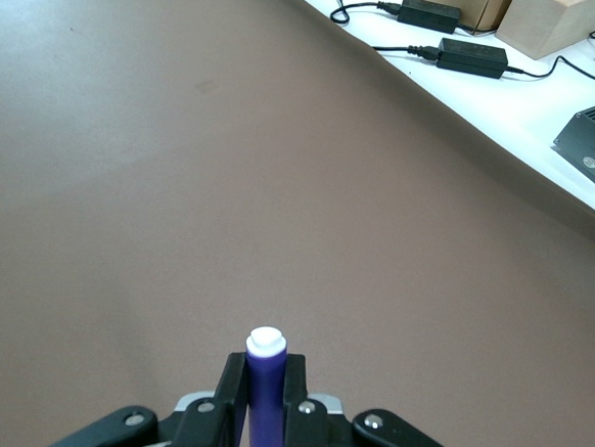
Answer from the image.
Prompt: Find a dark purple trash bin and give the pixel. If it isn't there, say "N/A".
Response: N/A

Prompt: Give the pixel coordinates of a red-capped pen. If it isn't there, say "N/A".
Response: N/A

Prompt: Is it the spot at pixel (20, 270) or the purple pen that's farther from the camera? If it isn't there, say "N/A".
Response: the spot at pixel (20, 270)

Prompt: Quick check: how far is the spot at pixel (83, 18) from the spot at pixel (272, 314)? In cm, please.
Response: 58.6 cm

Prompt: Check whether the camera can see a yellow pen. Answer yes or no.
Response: no

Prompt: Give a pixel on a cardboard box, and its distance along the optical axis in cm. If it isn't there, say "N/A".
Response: (558, 15), 63.1 cm

